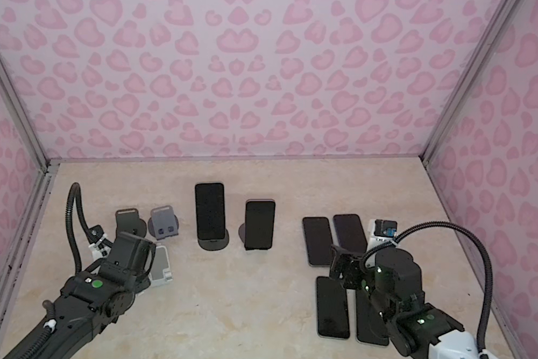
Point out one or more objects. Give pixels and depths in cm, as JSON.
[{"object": "grey round phone stand", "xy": [163, 223], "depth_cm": 102.8}]
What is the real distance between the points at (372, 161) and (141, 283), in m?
0.83
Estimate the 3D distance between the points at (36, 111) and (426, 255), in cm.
110.7
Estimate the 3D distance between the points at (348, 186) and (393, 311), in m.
0.57
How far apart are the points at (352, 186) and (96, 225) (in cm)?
76.1
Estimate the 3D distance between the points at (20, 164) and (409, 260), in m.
1.02
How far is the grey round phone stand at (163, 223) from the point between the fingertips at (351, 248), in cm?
45.8
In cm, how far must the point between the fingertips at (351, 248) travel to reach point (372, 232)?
11.2
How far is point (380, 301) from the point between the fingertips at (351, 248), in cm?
18.8
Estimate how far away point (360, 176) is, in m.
1.20
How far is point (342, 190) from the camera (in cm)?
116.6
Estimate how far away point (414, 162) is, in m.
1.24
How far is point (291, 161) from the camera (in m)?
1.23
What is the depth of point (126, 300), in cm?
61.6
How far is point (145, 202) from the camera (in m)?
1.13
